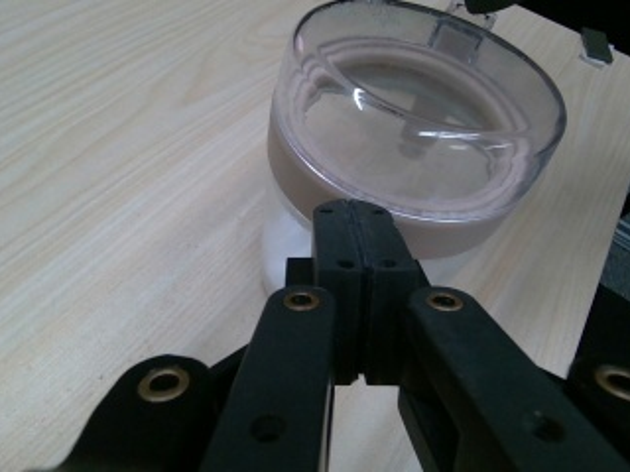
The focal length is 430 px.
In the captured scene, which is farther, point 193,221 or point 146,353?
point 193,221

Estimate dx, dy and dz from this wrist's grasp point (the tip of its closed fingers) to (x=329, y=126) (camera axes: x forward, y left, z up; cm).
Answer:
(0.1, 0.7, 3.1)

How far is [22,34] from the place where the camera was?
0.27 meters

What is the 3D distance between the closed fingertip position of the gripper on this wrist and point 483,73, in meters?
0.08

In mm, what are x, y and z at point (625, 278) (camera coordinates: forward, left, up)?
(1044, -769, -105)

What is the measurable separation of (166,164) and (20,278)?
85 millimetres

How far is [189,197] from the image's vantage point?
21.4 centimetres

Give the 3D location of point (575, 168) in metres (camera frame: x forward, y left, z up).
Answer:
(0.267, -0.165, 0.043)

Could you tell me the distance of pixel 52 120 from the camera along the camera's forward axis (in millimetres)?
230

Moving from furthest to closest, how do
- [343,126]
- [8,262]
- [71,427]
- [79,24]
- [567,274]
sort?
1. [79,24]
2. [567,274]
3. [8,262]
4. [71,427]
5. [343,126]

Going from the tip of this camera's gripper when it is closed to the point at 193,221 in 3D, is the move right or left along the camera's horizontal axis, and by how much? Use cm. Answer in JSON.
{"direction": "left", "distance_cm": 6.9}

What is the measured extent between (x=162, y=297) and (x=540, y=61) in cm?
32.7

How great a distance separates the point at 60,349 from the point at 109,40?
0.20 m

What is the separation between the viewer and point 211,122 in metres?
0.24

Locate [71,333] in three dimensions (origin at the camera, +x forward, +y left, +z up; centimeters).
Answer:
(17.0, 9.7, -3.9)

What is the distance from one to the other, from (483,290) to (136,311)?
0.16m

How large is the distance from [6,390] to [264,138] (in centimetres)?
16.6

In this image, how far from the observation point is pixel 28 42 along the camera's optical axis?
0.26 m

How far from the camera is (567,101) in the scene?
1.008 ft

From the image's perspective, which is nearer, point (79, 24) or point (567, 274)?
point (567, 274)

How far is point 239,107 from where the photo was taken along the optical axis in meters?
0.26

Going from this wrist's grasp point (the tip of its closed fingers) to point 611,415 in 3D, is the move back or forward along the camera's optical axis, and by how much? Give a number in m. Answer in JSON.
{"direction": "back", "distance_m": 0.059}

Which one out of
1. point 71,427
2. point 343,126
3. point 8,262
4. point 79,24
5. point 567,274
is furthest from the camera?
point 79,24

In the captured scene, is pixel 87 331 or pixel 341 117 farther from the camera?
pixel 87 331

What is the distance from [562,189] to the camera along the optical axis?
0.26 m

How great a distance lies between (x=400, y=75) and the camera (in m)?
0.15

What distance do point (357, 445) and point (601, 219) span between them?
19.5cm
